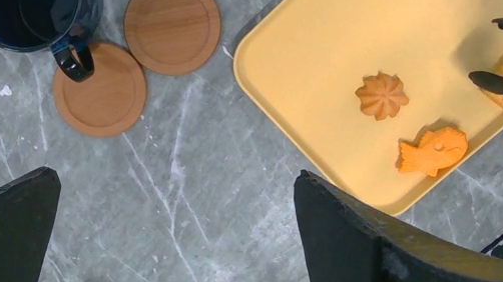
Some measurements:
Reading the photo left to right like a line of English text, do you come to the flower located at 382,95 before or after the photo's centre? Answer: After.
After turning the picture upside down, would the flower located at 382,95 end up nearer the bottom edge than the fish located at 433,151? Answer: Yes.
